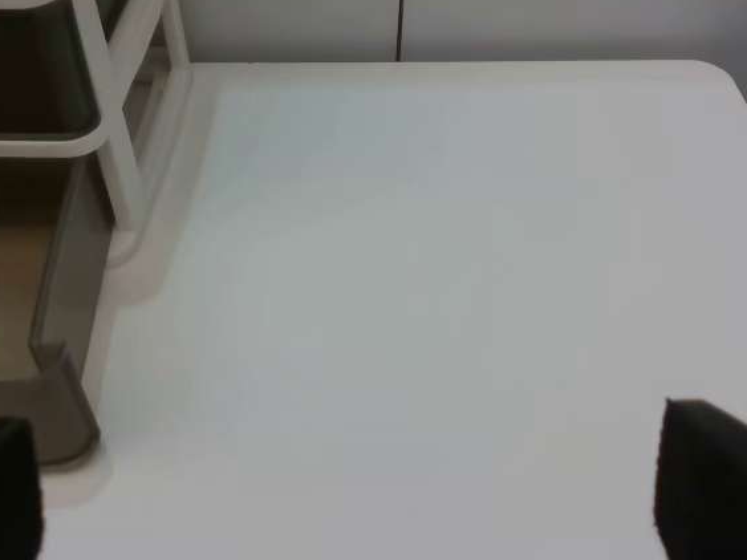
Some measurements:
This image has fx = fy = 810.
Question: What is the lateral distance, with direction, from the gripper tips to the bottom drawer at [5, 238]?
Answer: left by 18.7 centimetres

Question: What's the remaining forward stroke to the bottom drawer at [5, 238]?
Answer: 36.7 centimetres

